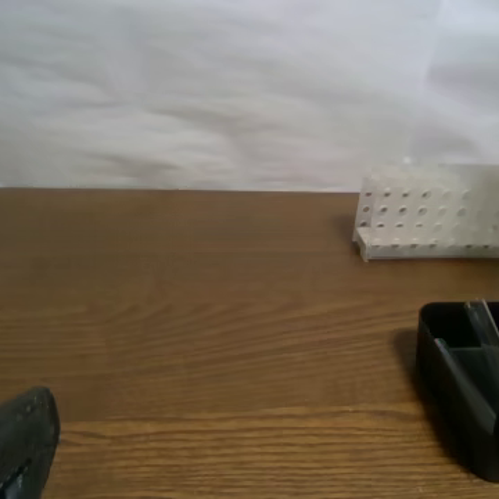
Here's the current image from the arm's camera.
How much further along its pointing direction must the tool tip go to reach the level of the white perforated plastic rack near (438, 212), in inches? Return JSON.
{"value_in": 15.0}

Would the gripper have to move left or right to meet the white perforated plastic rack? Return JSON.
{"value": "right"}

